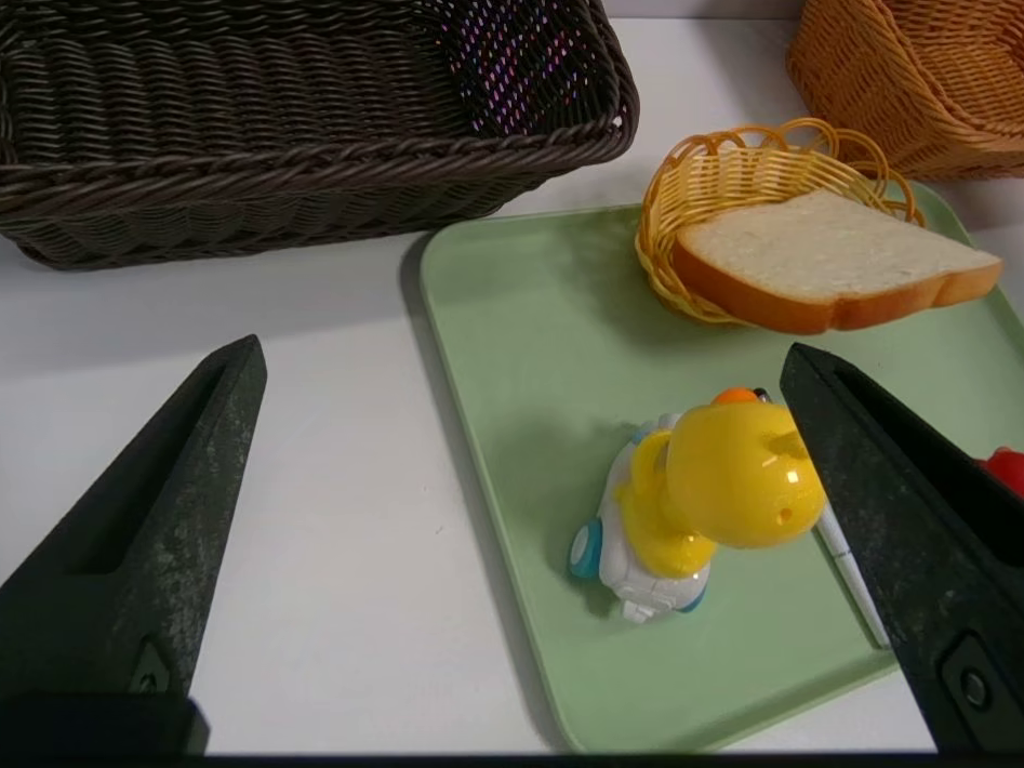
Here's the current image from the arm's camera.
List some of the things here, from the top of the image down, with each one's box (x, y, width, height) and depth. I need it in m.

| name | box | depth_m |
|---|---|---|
| small yellow wicker basket | [636, 118, 287, 205] | 0.387 |
| bread slice | [671, 190, 331, 144] | 0.333 |
| yellow duck toy | [569, 388, 257, 235] | 0.226 |
| white pen | [816, 505, 74, 143] | 0.348 |

